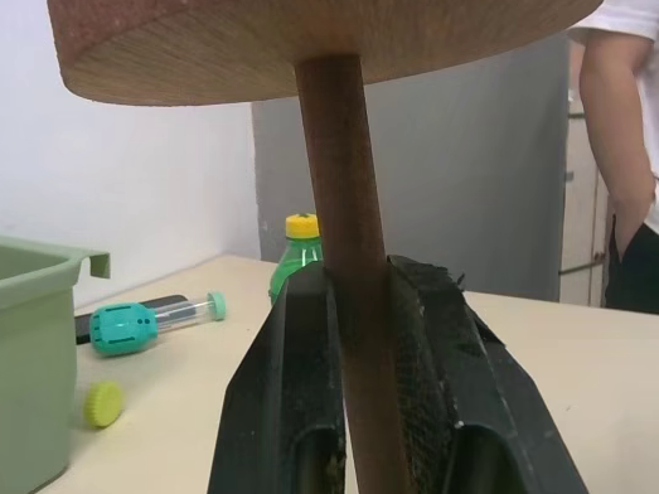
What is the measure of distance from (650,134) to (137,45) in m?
0.838

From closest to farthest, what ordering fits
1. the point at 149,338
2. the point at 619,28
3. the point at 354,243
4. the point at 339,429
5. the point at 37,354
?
the point at 339,429, the point at 354,243, the point at 37,354, the point at 149,338, the point at 619,28

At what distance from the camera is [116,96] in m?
0.101

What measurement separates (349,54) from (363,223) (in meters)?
0.031

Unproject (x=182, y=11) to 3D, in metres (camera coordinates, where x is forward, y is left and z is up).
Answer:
(0.060, 0.018, 0.029)

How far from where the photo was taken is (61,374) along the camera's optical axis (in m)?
0.319

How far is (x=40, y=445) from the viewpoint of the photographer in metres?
0.317

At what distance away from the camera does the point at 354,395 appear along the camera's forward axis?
3.81 inches

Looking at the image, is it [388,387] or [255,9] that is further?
[388,387]

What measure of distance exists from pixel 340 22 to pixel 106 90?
0.050 metres

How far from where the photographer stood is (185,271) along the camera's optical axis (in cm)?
79.2

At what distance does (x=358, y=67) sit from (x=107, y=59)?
0.043 metres

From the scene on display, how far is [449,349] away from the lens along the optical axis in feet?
0.218

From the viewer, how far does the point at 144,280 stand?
73.6 cm

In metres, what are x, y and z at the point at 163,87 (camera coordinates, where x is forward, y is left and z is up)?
(0.098, 0.033, 0.032)

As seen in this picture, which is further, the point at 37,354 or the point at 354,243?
the point at 37,354

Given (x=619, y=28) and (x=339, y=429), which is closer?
(x=339, y=429)

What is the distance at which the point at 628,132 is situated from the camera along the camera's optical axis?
28.64 inches

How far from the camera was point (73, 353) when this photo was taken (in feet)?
1.062

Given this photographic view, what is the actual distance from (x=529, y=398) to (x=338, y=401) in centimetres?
2.4

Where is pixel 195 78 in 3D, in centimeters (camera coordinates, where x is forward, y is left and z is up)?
(9.4, 2.6, 3.2)

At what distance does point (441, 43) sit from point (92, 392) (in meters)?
0.389

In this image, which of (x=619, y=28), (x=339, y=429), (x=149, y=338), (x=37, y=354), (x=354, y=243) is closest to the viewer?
(x=339, y=429)
